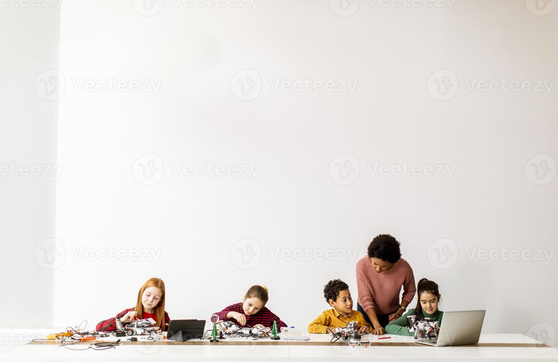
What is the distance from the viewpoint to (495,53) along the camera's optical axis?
4574 millimetres

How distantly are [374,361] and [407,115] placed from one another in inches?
109

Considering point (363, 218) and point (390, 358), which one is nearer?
point (390, 358)

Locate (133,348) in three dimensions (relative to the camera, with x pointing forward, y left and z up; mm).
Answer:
(2631, 864, -992)

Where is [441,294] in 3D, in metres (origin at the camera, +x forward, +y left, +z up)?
(4.36, -1.59, -1.11)

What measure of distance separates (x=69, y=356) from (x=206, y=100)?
280 centimetres

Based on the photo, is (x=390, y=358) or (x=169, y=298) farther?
(x=169, y=298)

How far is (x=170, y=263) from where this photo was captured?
173 inches

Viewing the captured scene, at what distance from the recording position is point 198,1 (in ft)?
15.1

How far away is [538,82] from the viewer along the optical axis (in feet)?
15.0

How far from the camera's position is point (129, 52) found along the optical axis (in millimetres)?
4570

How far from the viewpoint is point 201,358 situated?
2.45m

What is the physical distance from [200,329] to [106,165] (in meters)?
2.30

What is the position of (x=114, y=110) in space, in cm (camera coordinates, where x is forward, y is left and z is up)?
(453, 168, 72)

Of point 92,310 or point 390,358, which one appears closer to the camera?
point 390,358

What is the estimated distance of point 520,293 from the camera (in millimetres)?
4379

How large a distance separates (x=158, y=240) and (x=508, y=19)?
4.25 m

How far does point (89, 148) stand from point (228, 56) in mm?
1685

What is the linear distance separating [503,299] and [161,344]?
3.37 m

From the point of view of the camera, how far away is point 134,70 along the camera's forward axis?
4.57 meters

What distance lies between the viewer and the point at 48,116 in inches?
176
